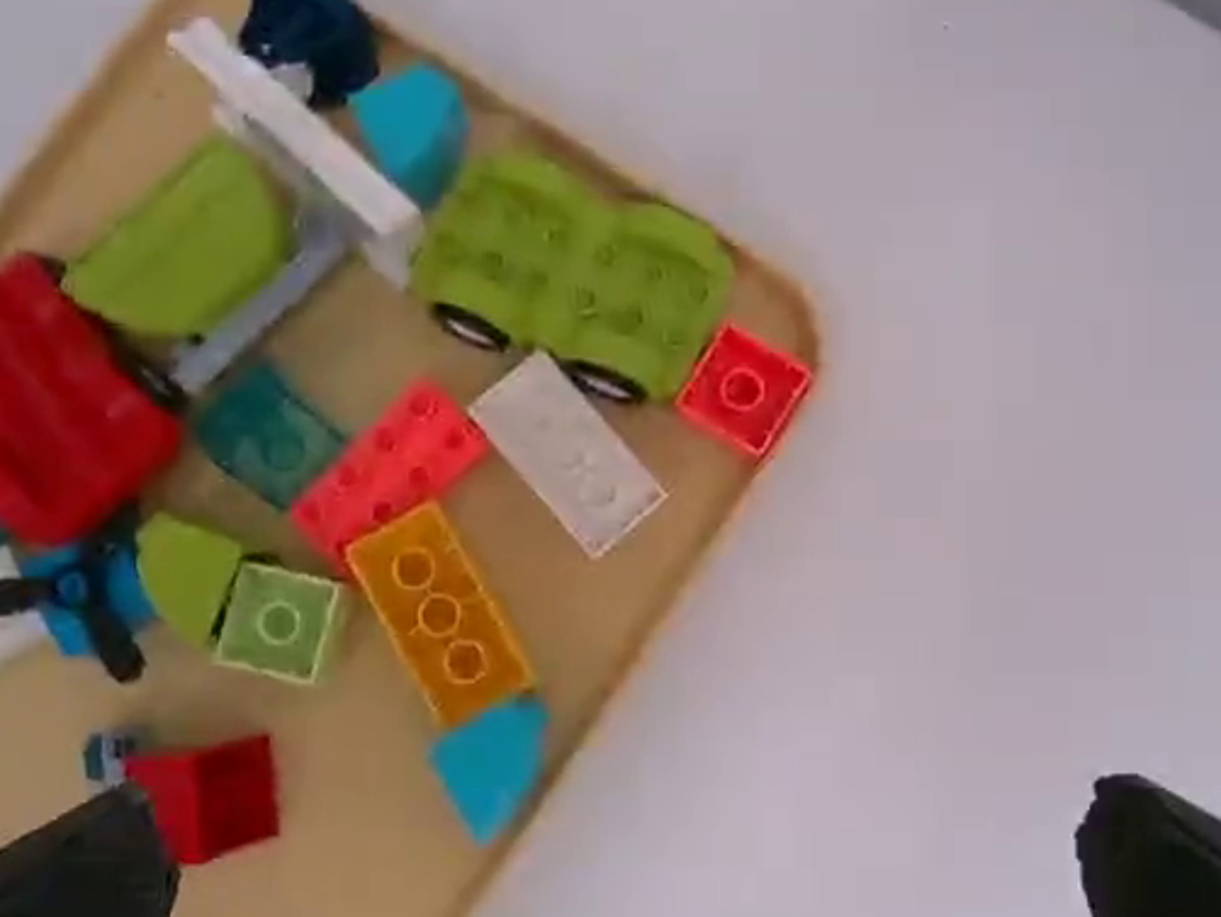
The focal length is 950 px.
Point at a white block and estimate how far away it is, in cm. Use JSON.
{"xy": [536, 417], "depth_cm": 30.9}
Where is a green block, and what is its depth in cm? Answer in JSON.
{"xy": [280, 611], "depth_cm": 29.1}
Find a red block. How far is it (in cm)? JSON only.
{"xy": [745, 387], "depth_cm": 30.5}
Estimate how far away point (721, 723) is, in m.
0.312
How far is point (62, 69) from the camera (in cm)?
34.1
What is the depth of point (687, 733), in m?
0.312
